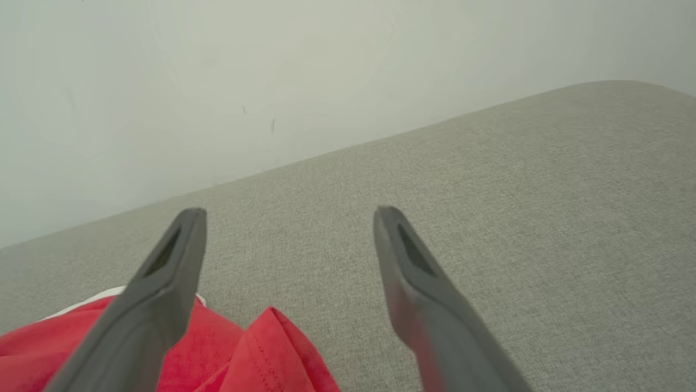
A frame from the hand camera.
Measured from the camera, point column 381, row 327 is 242 mm away.
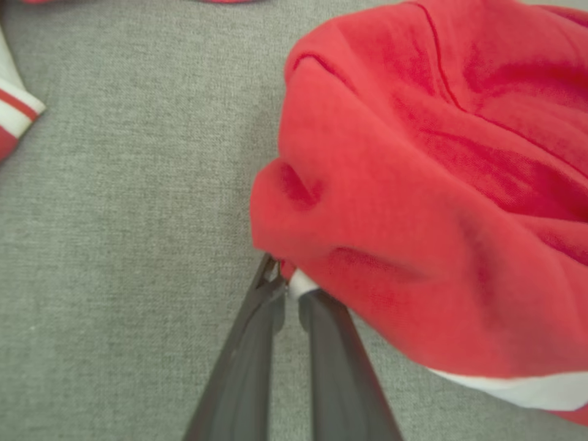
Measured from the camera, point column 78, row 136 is 106 mm away.
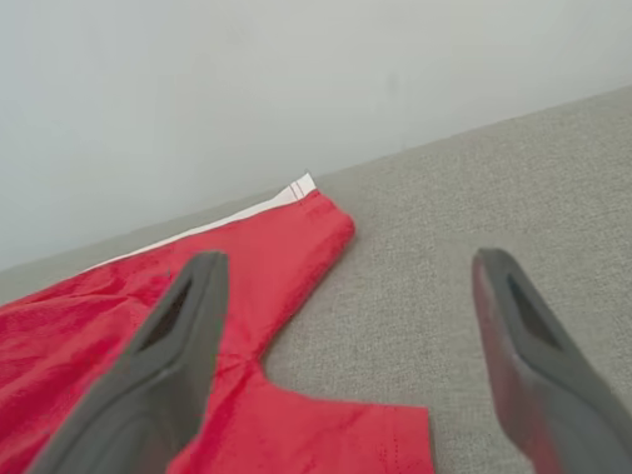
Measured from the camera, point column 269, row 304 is 325 mm away.
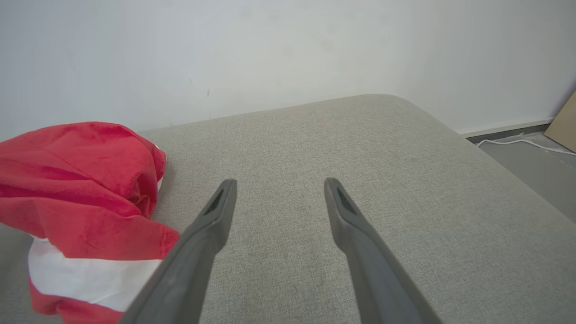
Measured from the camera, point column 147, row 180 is 218 mm away.
